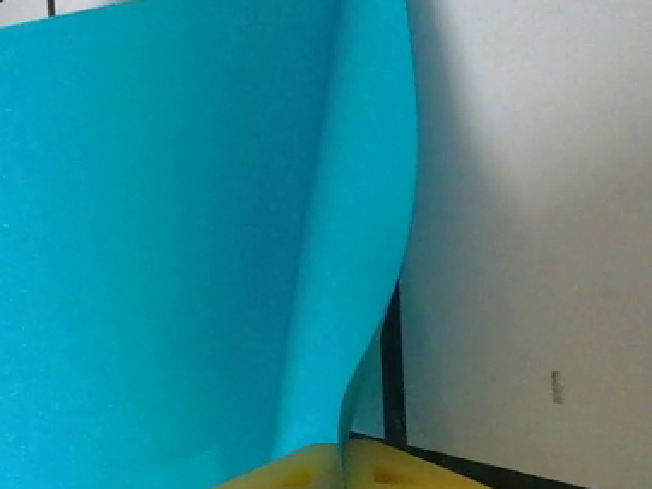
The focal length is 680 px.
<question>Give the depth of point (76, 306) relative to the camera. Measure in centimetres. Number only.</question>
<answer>9.9</answer>
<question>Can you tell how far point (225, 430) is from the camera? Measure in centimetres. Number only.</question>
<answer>10.7</answer>
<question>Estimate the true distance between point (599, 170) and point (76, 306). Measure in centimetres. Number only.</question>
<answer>7.4</answer>
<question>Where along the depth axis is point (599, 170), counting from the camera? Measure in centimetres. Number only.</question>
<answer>7.5</answer>
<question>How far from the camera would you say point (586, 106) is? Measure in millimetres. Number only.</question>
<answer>76</answer>
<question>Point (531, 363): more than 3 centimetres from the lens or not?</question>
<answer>Yes</answer>
